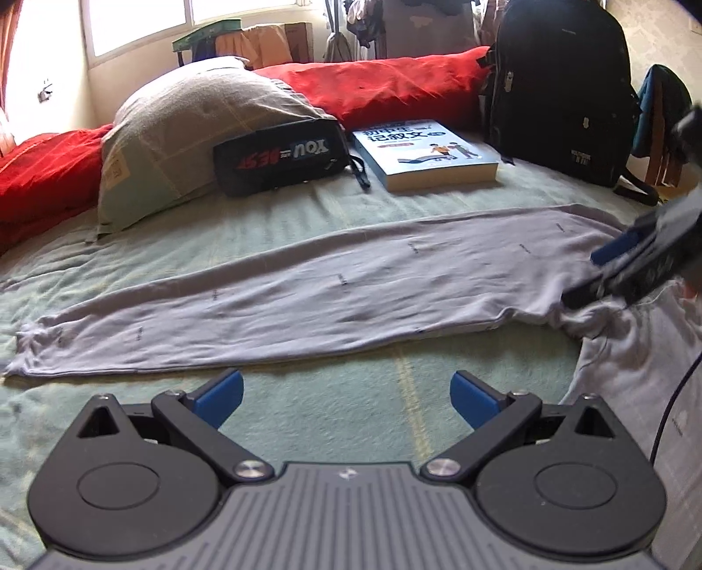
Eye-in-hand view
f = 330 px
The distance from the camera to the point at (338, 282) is 29 cm.
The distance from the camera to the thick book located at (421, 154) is 48 cm.
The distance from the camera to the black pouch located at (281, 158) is 46 cm.
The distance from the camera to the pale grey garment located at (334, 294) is 28 cm.
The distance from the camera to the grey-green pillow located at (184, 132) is 44 cm.
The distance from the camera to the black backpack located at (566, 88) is 43 cm.
